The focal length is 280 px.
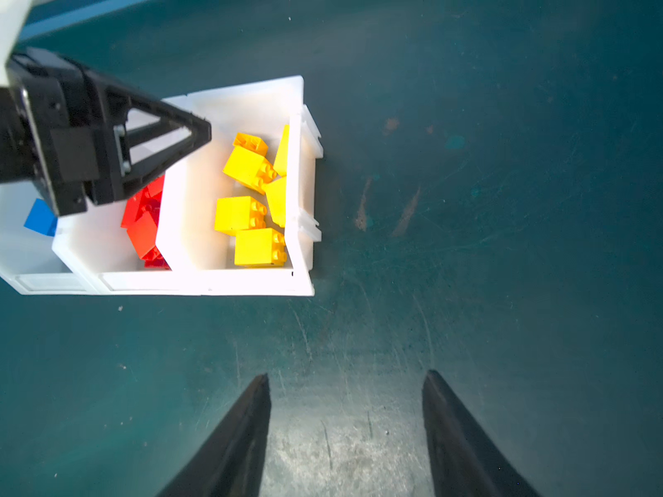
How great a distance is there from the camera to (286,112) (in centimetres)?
27.2

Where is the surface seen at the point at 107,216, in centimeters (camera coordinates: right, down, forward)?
(-24.4, -3.3, 30.9)

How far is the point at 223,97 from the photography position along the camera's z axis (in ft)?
0.858

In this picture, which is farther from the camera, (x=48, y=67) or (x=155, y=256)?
(x=155, y=256)

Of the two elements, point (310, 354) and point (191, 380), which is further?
point (191, 380)

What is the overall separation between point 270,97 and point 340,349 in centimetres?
23.1

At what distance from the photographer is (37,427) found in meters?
0.342

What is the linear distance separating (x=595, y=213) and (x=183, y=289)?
38.6 centimetres

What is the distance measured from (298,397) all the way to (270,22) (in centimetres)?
43.0

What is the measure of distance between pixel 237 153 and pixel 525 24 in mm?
331

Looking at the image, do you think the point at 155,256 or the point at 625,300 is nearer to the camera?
the point at 625,300

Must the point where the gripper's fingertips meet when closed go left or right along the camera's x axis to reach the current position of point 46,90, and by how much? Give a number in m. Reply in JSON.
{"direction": "left", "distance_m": 0.137}

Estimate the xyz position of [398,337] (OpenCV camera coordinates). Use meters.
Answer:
(0.062, 0.076, 0.260)

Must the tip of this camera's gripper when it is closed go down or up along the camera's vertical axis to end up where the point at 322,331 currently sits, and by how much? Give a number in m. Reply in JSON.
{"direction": "down", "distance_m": 0.031}

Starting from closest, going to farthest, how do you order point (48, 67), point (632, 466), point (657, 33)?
point (48, 67), point (632, 466), point (657, 33)

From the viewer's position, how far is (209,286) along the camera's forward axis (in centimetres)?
27.7

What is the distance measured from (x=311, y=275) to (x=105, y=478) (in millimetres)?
293

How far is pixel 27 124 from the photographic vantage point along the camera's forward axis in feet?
0.456

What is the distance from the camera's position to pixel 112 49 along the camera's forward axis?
431 mm

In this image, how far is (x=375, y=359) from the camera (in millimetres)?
263

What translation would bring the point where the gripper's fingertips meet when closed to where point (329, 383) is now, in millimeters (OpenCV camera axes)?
(-3, 73, 173)

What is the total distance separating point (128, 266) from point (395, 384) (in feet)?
1.047

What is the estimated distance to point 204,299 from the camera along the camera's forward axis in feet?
1.043

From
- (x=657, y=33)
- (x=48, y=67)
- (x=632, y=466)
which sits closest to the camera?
(x=48, y=67)

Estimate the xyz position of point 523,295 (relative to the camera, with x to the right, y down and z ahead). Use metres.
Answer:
(0.167, 0.038, 0.240)

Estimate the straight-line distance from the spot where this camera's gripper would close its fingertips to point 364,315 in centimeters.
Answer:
17.8

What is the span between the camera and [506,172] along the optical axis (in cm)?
25.9
